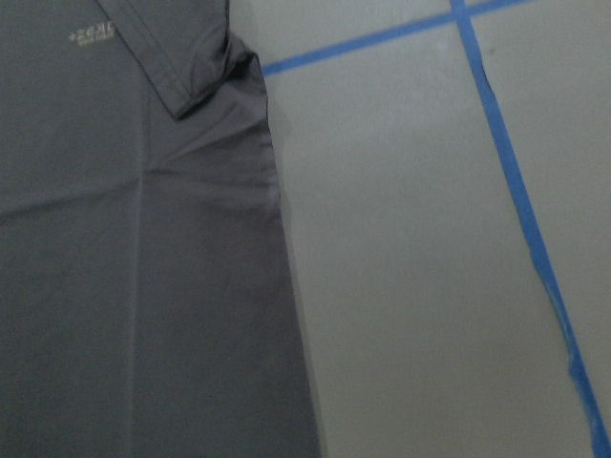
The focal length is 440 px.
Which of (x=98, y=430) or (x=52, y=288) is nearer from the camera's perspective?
(x=98, y=430)

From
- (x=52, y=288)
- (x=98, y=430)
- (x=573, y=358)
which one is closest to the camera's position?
(x=573, y=358)

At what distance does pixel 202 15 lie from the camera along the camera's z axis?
37.7cm

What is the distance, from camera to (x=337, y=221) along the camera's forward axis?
1.006ft

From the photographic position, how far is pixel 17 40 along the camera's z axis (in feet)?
1.367

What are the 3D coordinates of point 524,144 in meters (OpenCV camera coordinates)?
(0.144, -0.055, 0.291)

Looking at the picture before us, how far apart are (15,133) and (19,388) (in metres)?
0.217

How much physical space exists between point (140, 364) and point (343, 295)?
0.497 feet

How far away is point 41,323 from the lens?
1.107ft

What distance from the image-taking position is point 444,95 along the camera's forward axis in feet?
1.022

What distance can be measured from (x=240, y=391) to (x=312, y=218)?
126 mm

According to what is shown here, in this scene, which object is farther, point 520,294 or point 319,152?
point 319,152

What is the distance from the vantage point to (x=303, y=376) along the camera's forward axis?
11.28 inches

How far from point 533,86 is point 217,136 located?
229 mm

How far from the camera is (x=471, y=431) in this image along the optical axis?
258mm

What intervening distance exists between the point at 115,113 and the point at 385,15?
0.232 meters

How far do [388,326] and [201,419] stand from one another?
138 mm

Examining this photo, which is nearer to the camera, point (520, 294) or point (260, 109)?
point (520, 294)

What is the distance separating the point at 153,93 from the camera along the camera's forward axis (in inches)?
14.42

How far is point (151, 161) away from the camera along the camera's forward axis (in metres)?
0.351

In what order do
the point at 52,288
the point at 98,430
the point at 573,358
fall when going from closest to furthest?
the point at 573,358 → the point at 98,430 → the point at 52,288

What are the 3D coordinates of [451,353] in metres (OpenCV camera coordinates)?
(0.088, 0.077, 0.271)

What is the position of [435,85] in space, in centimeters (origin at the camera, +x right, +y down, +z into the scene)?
(9.2, -10.1, 31.5)
